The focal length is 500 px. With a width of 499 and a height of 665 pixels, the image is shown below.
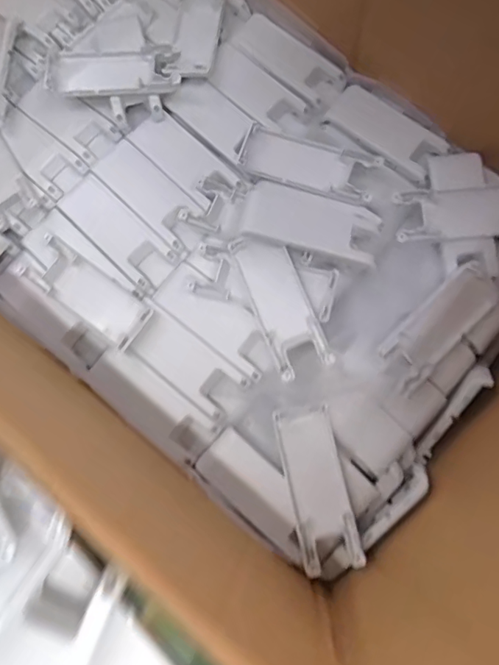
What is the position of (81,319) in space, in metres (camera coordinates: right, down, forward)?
(-0.124, -0.009, 0.366)

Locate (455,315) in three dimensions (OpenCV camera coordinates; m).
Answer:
(0.147, -0.012, 0.356)

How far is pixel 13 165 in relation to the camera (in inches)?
15.73

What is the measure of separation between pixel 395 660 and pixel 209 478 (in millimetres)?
169

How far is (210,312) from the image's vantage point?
36.7cm

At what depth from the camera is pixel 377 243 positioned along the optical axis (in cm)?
36.9

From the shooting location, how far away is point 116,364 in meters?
0.364

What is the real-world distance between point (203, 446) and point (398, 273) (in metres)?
0.191

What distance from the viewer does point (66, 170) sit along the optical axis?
0.396 m

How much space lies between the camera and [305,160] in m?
0.383

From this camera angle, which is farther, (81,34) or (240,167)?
(81,34)

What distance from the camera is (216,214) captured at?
379 mm

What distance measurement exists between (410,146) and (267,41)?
0.496 feet

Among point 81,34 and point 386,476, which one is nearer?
point 386,476

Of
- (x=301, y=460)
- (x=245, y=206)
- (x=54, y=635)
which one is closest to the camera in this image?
(x=54, y=635)

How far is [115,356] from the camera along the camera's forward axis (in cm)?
36.4

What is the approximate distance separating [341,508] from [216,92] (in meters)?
0.332

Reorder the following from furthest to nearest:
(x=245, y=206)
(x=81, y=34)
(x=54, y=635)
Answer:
(x=81, y=34), (x=245, y=206), (x=54, y=635)

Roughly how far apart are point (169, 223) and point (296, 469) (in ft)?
0.669

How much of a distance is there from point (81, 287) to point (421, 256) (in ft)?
0.835

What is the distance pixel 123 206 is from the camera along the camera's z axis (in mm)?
385

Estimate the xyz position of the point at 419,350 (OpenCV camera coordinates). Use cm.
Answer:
(12.0, 1.3, 35.2)

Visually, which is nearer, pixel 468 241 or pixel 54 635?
pixel 54 635
